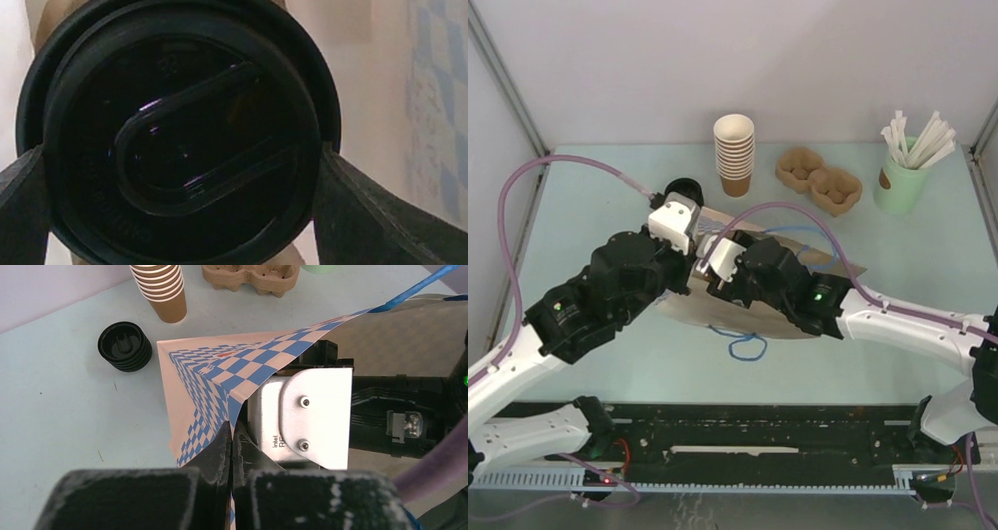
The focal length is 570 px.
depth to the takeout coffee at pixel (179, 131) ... 5.6 in.
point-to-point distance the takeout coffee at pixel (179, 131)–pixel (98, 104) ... 0.8 in.
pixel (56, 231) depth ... 5.6 in.
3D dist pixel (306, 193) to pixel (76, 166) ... 2.3 in.
